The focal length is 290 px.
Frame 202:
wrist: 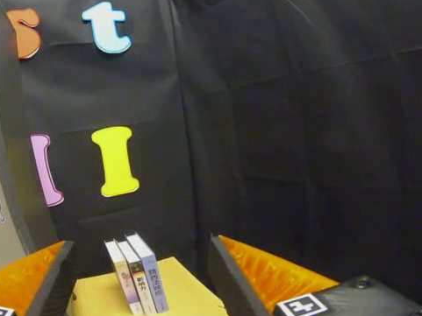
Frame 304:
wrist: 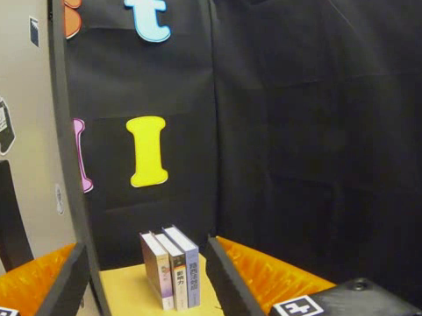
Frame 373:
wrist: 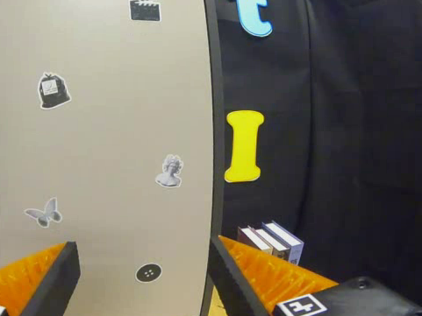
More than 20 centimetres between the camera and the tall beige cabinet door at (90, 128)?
Yes.
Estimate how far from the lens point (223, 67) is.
94.5 centimetres.
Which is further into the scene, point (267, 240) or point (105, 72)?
Point (267, 240).
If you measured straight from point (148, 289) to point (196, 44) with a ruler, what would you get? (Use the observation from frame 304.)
102.2 centimetres.
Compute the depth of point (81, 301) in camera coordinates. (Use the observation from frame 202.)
67.1 centimetres.
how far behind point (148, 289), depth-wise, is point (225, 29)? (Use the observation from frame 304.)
28.7 centimetres.
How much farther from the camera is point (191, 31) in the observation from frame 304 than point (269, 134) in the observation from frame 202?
24.7 centimetres.
